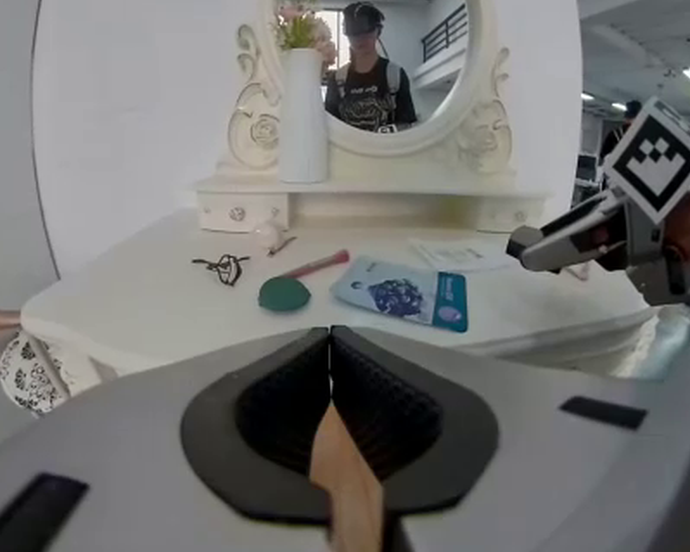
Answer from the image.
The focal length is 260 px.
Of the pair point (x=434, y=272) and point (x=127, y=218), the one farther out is point (x=127, y=218).
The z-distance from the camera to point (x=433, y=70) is 451 millimeters.
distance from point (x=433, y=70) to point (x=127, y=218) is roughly 859 millimeters
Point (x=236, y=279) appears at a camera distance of 303 millimeters.
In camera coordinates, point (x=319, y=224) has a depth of 522 millimeters.
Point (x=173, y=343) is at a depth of 215 millimeters.
